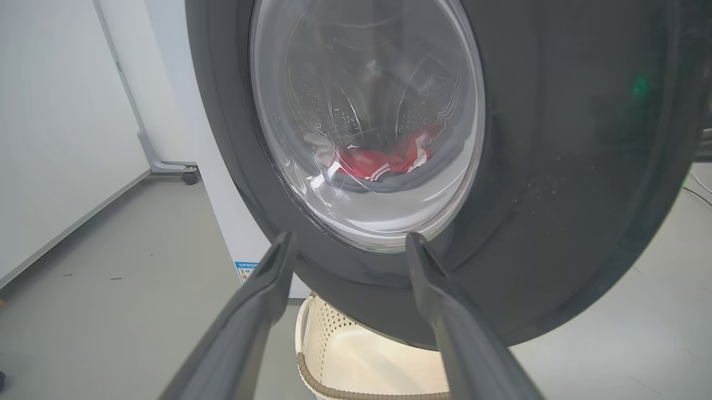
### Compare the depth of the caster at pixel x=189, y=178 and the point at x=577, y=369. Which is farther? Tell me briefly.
Farther: the caster at pixel x=189, y=178

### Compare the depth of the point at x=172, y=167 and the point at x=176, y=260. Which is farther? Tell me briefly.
Farther: the point at x=172, y=167

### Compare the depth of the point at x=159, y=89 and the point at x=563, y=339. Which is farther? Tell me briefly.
Farther: the point at x=159, y=89

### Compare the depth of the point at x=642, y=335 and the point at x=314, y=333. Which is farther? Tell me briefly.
Farther: the point at x=642, y=335

